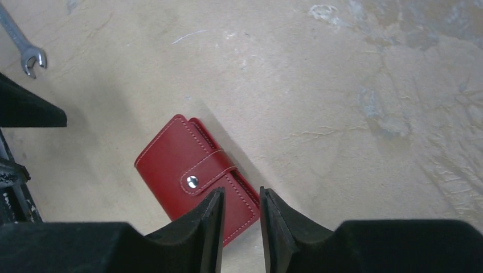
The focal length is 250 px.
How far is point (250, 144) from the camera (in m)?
0.210
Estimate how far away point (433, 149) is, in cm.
16.9
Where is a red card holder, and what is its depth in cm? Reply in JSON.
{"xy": [185, 166], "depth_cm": 19.6}
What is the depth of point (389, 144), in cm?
17.8
